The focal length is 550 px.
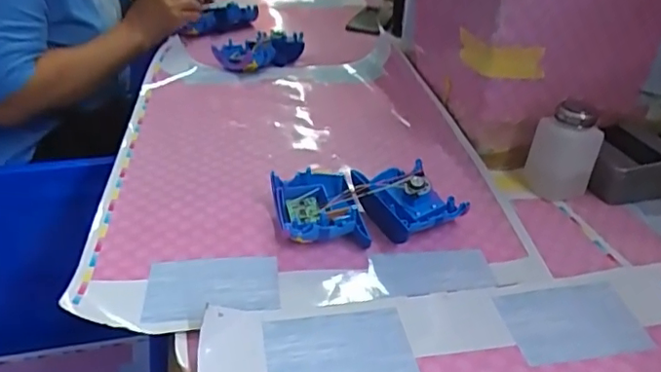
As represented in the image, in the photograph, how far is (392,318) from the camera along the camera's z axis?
44.3cm

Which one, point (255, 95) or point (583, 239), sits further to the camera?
point (255, 95)

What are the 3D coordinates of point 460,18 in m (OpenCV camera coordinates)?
(0.169, -0.219, 0.721)

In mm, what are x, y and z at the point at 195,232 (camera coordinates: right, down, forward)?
(-126, 43, 519)

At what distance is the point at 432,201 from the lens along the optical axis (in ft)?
1.774

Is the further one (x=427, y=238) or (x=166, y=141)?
(x=166, y=141)

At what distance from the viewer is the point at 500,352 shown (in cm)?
42.2

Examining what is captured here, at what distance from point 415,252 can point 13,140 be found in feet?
2.244

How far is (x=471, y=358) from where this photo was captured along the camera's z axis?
0.415m

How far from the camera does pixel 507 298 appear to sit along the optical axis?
0.471 m

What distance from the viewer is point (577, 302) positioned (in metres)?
0.465

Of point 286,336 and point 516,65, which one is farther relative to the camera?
point 516,65

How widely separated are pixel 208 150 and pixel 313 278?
9.46 inches

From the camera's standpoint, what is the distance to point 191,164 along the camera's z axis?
614 mm

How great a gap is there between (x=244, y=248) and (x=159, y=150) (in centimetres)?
20.3

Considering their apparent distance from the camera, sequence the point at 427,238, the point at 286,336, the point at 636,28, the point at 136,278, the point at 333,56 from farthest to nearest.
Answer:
the point at 333,56 → the point at 636,28 → the point at 427,238 → the point at 136,278 → the point at 286,336

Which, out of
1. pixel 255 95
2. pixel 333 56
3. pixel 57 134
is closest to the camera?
pixel 255 95

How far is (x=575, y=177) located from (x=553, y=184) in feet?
0.076

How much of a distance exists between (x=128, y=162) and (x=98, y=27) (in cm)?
40.7

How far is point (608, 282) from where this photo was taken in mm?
485

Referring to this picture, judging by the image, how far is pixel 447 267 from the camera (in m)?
0.501

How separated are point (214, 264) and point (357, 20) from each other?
822mm

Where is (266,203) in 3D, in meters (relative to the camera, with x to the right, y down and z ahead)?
(-0.064, 0.017, 0.556)
